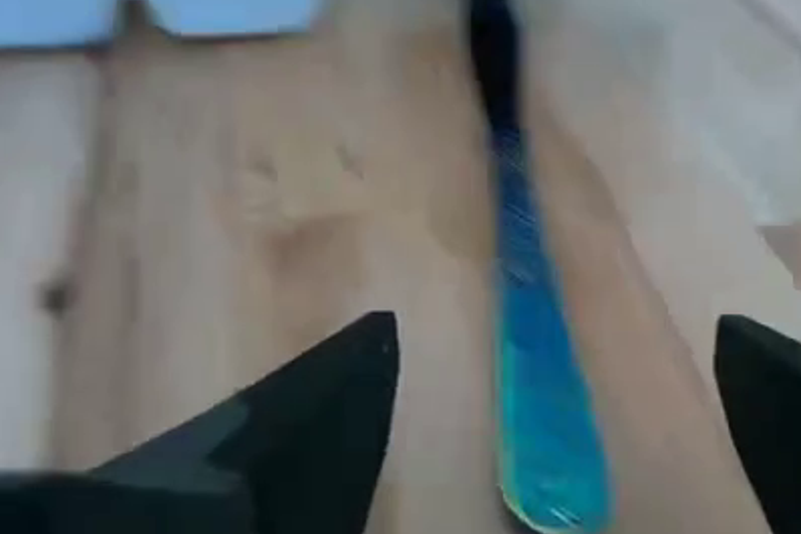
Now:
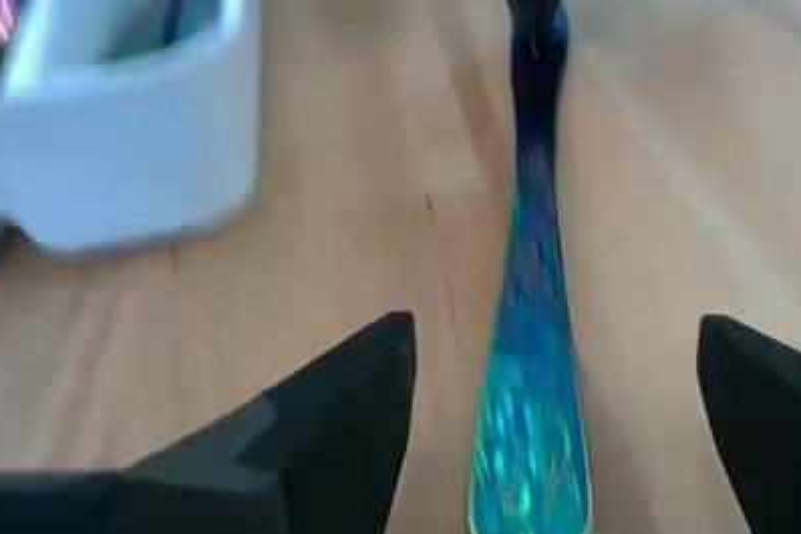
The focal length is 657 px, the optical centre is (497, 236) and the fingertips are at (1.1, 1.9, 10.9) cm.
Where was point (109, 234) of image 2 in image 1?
[217, 29]
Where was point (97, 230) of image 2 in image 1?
[208, 24]
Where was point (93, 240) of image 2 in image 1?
[204, 32]
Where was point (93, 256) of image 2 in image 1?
[194, 44]
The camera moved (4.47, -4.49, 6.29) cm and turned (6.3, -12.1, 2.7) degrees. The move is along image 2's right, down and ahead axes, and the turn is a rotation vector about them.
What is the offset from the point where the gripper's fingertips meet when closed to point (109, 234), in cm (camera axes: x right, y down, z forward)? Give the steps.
In image 1: (217, 29)
Lens distortion: small
With the camera's turn undone = (217, 29) rotated by (-6.3, 12.1, -2.7) degrees = (368, 126)
Parallax in x = 368 - 109 = 259 px
Pixels from centre = 368 - 497 = -129 px
Depth = (focal length · move right - pixels from centre · move ahead) / parallax = (657 · 4.47 - (-129) · 6.29) / 259 = (2936.79 - (-811.41)) / 259 = 3748.2 / 259 = 14.5 cm
Right of the camera = (x - centre x) · depth / focal length = (109 - 497) · 14.5 / 657 = -8.6 cm
Down from the camera = (y - centre y) · depth / focal length = (234 - 236) · 14.5 / 657 = 0.0 cm
Offset = (right, down, depth) - fingertips = (-8.6, 0.0, 14.5) - (1.1, 1.9, 10.9) = (-9.7, -1.9, 3.6) cm
Would closing now pinch that exact spot? no
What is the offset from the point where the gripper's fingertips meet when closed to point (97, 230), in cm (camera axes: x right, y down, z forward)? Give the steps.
In image 1: (208, 24)
Lens distortion: small
With the camera's turn undone = (208, 24) rotated by (-6.3, 12.1, -2.7) degrees = (360, 122)
Parallax in x = 360 - 97 = 263 px
Pixels from centre = 360 - 497 = -137 px
Depth = (focal length · move right - pixels from centre · move ahead) / parallax = (657 · 4.47 - (-137) · 6.29) / 263 = (2936.79 - (-861.73)) / 263 = 3798.52 / 263 = 14.4 cm
Right of the camera = (x - centre x) · depth / focal length = (97 - 497) · 14.4 / 657 = -8.8 cm
Down from the camera = (y - centre y) · depth / focal length = (230 - 236) · 14.4 / 657 = -0.1 cm
Offset = (right, down, depth) - fingertips = (-8.8, -0.1, 14.4) - (1.1, 1.9, 10.9) = (-9.9, -2.0, 3.5) cm
Would closing now pinch that exact spot? no
